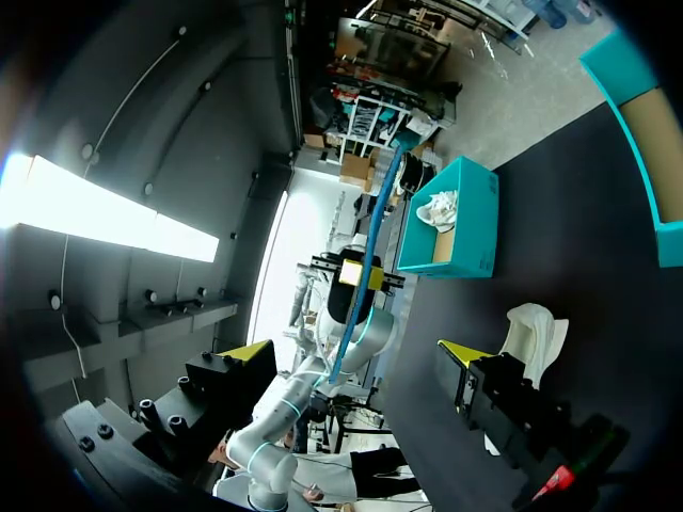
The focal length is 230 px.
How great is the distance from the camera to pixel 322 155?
15.881ft

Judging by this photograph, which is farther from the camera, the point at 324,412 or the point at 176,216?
the point at 176,216

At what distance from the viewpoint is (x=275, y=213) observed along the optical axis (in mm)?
4686

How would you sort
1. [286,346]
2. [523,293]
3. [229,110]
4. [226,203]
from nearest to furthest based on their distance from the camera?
[523,293] < [229,110] < [226,203] < [286,346]

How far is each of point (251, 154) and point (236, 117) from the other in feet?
3.78

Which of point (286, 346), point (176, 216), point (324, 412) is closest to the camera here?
point (324, 412)

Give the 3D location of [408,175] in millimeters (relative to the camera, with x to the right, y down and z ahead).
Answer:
(381, -644, 1538)

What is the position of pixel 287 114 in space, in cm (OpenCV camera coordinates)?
(-132.6, -285.6, 349.3)

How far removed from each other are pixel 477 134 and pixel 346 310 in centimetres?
253.1

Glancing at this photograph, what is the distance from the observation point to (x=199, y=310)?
297.9cm

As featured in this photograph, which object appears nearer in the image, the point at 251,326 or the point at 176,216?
the point at 176,216

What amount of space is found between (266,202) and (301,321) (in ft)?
12.86

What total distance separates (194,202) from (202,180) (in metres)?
0.35

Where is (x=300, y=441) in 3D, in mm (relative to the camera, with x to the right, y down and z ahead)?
(-677, 2156, 2016)

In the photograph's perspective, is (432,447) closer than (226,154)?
Yes

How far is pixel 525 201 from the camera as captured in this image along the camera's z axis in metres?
0.40

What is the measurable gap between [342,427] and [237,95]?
182.76 inches

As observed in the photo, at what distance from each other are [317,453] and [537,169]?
227.73 inches

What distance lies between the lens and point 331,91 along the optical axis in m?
2.49

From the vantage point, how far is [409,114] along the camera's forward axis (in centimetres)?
276.6

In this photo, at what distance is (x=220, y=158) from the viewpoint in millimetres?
2937

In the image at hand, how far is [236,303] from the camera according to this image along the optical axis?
444.2 cm

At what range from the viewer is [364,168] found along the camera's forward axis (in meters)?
2.69
